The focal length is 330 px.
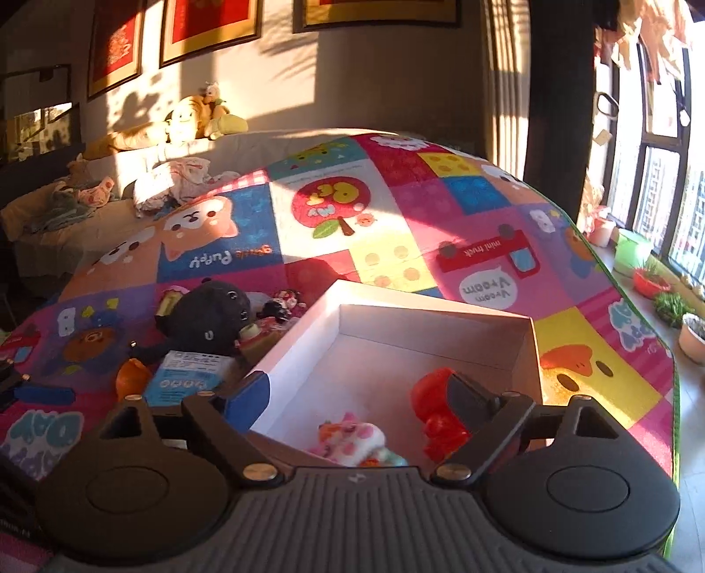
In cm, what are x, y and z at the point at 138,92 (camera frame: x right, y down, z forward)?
(-136.8, -128.4, 141.1)

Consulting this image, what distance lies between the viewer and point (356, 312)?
335mm

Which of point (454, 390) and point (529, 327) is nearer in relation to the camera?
point (454, 390)

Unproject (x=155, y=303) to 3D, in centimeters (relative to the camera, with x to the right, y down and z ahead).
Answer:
(-27.7, 0.8, 39.1)

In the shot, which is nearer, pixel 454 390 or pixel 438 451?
pixel 454 390

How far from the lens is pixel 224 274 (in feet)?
1.444

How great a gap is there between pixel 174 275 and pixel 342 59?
1274 mm

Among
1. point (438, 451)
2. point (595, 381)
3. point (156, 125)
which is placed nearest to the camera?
point (438, 451)

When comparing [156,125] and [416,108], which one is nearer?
[416,108]

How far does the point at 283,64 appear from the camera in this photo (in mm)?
1225

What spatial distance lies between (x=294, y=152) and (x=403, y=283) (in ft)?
3.156

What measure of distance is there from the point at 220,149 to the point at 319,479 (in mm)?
1492

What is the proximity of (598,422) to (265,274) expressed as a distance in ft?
1.420

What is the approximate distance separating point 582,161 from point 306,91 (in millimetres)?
1183

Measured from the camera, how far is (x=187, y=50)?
1.231 meters

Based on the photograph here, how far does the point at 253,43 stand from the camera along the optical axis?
1189 millimetres

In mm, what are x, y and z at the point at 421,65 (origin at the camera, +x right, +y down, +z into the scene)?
(269, -969, 1102)

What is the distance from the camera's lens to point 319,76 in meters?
1.226

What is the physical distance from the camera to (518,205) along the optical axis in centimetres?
50.3

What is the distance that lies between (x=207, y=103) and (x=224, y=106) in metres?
0.109

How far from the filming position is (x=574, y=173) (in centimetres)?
90.3

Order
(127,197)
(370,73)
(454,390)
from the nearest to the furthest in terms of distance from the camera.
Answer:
(454,390), (370,73), (127,197)

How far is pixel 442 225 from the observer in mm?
489
